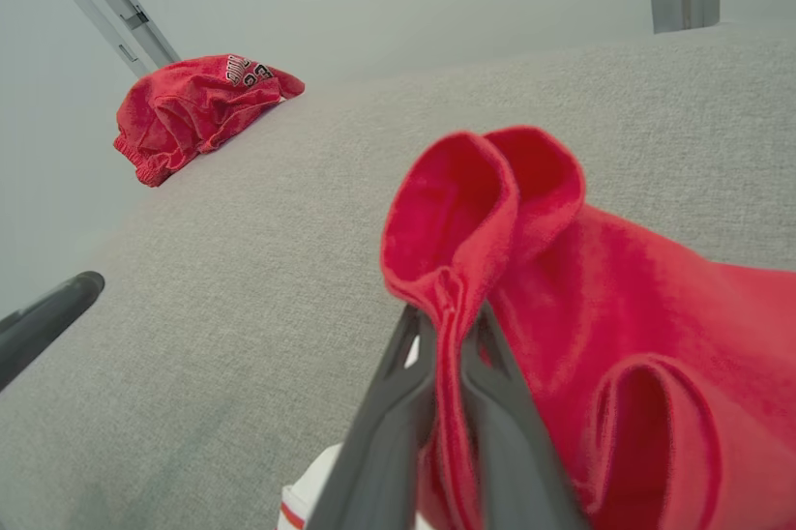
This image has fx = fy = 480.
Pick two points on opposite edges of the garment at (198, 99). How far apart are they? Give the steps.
True span ≈ 20.4 cm
Endpoints: (120, 151), (256, 62)
Apparent span = √((256 - 120)² + (151 - 62)²) = 163 px
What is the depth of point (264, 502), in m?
0.21
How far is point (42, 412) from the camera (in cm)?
33.9
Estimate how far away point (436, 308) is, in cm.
9.6
